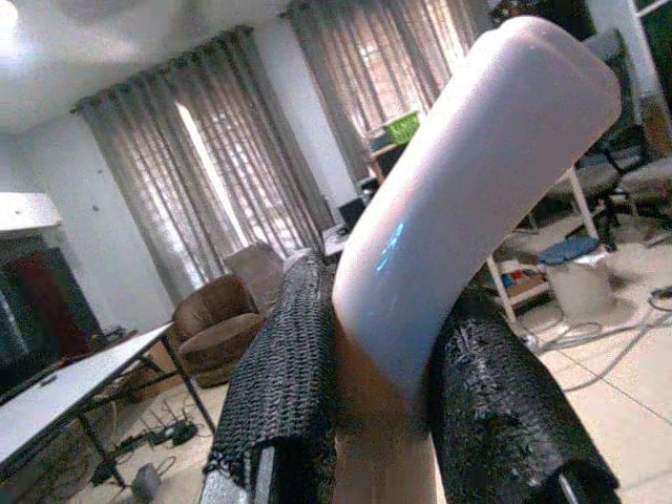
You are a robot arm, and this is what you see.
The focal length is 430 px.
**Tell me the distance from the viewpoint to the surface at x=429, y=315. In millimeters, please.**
70 mm

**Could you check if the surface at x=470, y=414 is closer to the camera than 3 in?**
yes

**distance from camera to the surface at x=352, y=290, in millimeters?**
73 mm

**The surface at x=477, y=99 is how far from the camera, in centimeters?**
6.7 cm

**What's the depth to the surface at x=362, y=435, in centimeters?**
7.6 cm

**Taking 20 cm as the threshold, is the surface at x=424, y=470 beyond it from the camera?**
no

